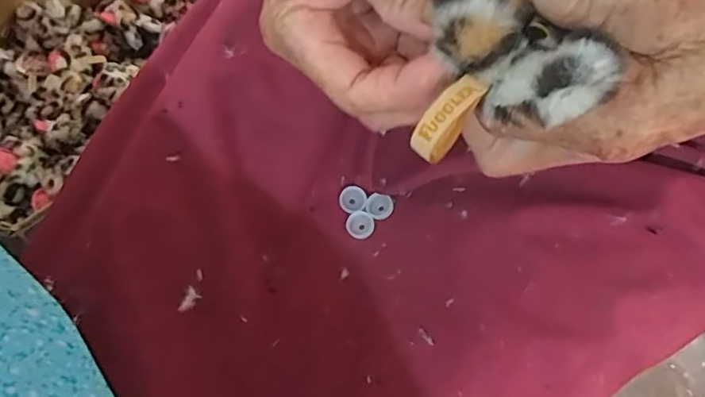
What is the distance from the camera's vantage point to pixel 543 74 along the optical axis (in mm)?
172

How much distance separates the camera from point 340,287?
320 millimetres

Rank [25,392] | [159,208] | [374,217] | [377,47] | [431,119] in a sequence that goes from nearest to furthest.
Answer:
[25,392], [431,119], [377,47], [159,208], [374,217]

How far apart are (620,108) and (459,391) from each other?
15.2 cm

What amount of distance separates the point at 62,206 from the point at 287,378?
0.16 m

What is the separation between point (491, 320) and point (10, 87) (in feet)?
2.60

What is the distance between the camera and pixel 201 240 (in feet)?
0.98

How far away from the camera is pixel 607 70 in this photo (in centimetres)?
16.6

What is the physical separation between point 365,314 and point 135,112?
18.0cm

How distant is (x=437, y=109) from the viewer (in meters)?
0.19

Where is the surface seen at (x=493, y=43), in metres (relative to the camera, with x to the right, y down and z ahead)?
(0.048, -0.052, 0.184)

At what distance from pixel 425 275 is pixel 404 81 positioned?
12.7 centimetres

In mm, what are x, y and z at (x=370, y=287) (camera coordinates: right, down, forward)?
(10, 51, 313)

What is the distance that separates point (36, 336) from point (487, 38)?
0.16 meters

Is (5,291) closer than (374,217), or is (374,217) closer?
(5,291)

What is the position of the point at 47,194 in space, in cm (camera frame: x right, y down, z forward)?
(-39.0, -0.6, 69.6)

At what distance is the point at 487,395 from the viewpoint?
0.26 meters

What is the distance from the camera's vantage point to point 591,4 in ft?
0.60

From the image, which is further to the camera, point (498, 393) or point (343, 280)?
point (343, 280)

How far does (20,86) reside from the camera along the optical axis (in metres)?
0.79

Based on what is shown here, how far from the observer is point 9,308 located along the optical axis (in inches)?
5.87

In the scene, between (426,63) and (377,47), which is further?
(377,47)

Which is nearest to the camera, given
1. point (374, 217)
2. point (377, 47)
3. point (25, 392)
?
point (25, 392)
